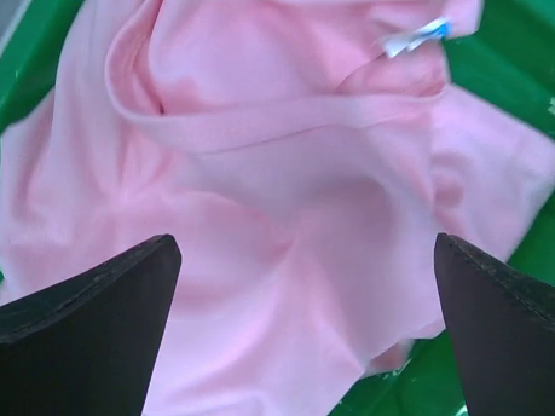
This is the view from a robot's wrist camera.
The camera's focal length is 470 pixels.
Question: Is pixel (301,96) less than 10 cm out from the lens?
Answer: no

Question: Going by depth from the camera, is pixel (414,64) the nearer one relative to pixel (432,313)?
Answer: no

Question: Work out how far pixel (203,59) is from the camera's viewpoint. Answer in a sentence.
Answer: Pixel (203,59) sits about 19.5 cm away.

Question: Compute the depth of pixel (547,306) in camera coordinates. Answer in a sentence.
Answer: That's 8.2 cm.

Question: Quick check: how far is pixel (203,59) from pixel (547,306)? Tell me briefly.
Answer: Looks like 15.9 cm.

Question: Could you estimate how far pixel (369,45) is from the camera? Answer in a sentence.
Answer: Its depth is about 20.6 cm.

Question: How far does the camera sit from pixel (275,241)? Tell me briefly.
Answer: 21.3 cm from the camera.

